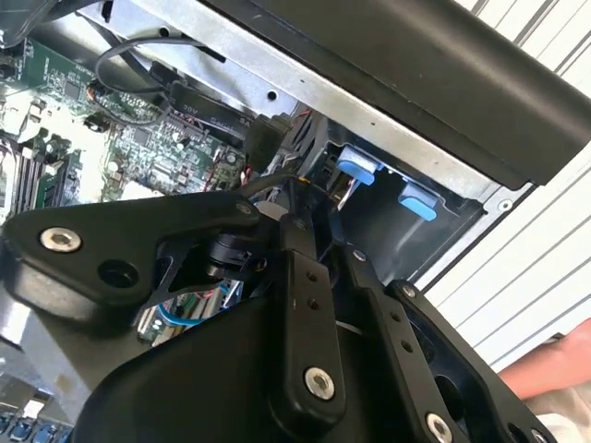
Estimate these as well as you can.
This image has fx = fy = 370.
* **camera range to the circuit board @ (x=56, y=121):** 11.7 in.
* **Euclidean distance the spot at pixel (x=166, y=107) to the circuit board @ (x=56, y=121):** 3.8 in.
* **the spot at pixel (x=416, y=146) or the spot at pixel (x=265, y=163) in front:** The spot at pixel (x=265, y=163).
